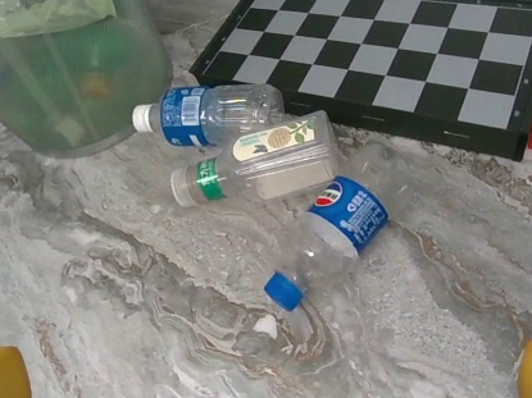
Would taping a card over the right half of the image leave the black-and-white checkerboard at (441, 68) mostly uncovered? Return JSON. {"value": "no"}
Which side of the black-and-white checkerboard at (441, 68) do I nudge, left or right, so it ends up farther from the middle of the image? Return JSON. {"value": "left"}
